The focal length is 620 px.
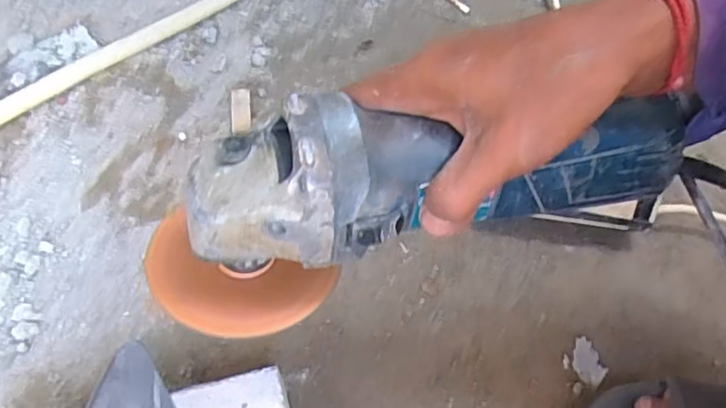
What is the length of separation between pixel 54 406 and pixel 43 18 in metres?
0.400

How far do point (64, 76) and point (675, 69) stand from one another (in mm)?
542

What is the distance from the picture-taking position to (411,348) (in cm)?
48.0

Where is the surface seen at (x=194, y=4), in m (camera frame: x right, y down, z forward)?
(-0.185, -0.220, 0.685)

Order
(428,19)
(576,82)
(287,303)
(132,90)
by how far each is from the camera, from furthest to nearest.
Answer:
(428,19), (132,90), (287,303), (576,82)

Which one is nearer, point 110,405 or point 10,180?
point 110,405

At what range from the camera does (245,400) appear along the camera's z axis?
38.5 centimetres

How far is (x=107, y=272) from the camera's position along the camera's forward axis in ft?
1.677

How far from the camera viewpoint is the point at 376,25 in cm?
70.5

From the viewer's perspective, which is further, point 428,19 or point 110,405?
point 428,19

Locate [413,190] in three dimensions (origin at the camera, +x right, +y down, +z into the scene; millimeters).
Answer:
(23, -6, 290)

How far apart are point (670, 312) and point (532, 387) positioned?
14.9 centimetres

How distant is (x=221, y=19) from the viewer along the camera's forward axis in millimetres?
692

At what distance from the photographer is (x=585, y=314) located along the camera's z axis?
506 mm

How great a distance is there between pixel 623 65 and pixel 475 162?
7.5cm

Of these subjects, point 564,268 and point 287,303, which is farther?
point 564,268

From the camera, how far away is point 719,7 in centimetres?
27.1

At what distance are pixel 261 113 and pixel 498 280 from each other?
0.281 m

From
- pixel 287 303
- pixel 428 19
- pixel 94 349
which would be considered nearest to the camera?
pixel 287 303

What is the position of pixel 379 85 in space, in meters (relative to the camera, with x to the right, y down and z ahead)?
(0.008, -0.057, 0.296)

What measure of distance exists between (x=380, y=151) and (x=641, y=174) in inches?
5.52

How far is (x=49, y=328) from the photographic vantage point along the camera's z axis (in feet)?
1.592

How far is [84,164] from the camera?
0.570m
